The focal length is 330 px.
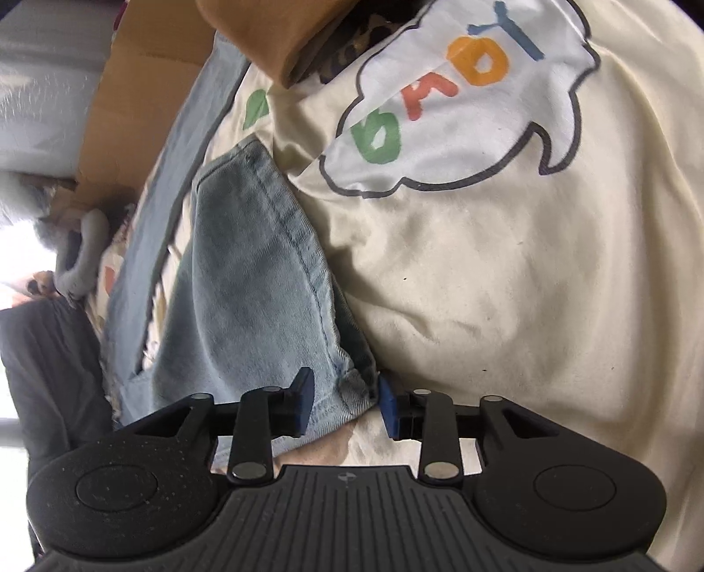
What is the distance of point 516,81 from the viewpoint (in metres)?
0.114

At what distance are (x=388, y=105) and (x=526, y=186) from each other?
9.3 centimetres

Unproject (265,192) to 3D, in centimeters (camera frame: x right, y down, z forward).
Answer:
(-5.1, -6.5, 18.5)

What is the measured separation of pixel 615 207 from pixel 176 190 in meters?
0.508

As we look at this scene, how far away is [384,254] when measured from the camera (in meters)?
0.167

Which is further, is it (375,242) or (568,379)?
(375,242)

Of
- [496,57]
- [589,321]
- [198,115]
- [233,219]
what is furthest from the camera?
[198,115]

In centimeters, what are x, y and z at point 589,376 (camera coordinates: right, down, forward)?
(8.8, 2.8, 9.5)

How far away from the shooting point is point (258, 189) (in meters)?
0.186

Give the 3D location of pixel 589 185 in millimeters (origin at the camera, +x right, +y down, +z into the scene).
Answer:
(93, -45, 96)

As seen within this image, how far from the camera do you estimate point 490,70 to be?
122 millimetres

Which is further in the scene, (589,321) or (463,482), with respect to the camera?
(589,321)

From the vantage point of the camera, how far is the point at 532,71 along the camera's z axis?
0.109m

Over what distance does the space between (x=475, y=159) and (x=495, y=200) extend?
0.022 m

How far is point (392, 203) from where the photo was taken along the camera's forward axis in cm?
15.8

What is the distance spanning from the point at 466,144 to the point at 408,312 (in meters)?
0.086

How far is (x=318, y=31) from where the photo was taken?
0.533ft

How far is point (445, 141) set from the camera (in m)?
0.138

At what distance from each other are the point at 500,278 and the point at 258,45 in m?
0.230

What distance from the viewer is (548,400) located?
106 millimetres

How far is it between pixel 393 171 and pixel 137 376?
0.606 meters

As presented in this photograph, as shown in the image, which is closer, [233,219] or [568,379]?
[568,379]

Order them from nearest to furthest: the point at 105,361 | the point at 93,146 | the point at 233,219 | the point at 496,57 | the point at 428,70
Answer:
the point at 496,57, the point at 428,70, the point at 233,219, the point at 93,146, the point at 105,361
